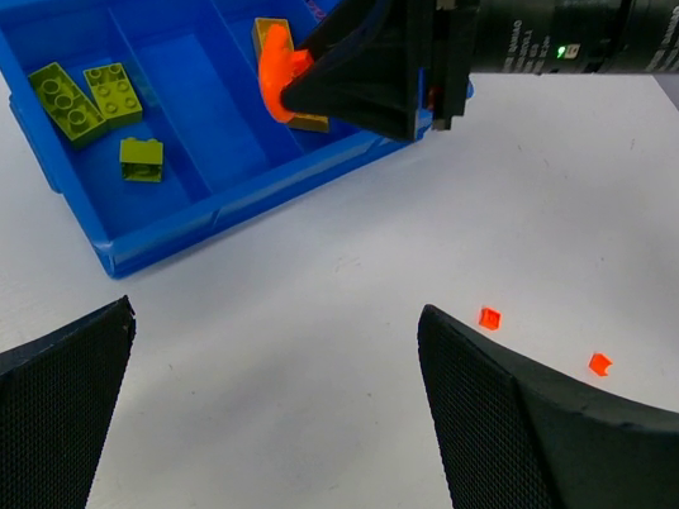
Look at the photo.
1. Horizontally in the image, is the small orange brick at (489, 318) on the left or the right of the green brick at (67, 104)?
Right
2. In the image, going from the green brick at (67, 104) to the small orange brick at (489, 318), is the direction up or down?
Down
